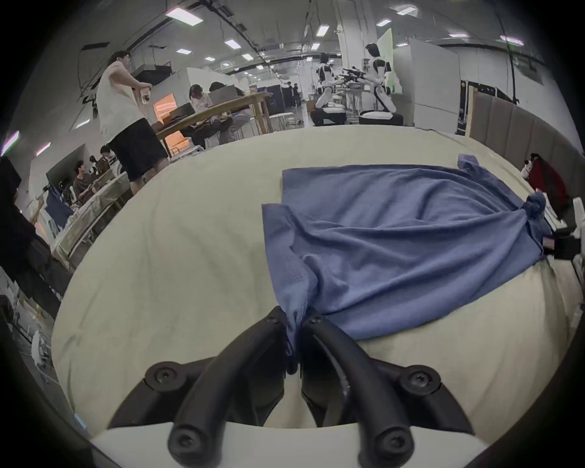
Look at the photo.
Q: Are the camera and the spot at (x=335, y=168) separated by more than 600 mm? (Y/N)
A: N.
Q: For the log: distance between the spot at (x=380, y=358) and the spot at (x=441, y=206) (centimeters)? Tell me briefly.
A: The distance separating the spot at (x=380, y=358) and the spot at (x=441, y=206) is roughly 22.4 cm.
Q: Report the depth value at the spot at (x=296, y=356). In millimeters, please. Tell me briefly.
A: Looking through the camera, the spot at (x=296, y=356) is about 88 mm away.
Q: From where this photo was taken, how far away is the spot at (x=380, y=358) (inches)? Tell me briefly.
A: Looking through the camera, the spot at (x=380, y=358) is about 4.1 in away.
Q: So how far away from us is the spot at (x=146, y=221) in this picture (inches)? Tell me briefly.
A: The spot at (x=146, y=221) has a depth from the camera of 13.9 in.
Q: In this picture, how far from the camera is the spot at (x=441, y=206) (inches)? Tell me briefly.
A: The estimated depth of the spot at (x=441, y=206) from the camera is 7.7 in.
